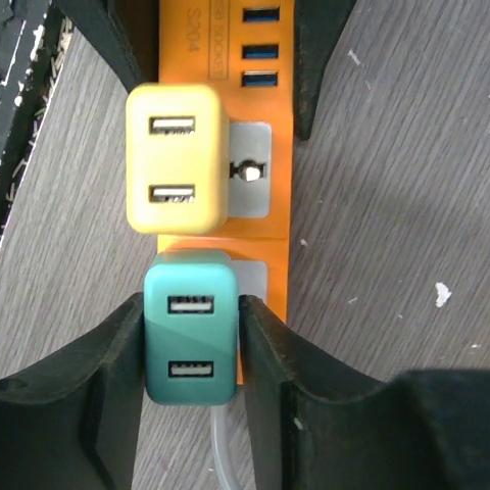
If the arm swaps the places of the teal plug @ (190, 331) and the strip, which way does the teal plug @ (190, 331) travel in the image, left or right?
Right.
After releasing the strip, which way in the camera image should the wrist move to get to the teal plug @ (190, 331), left or right?
Left.
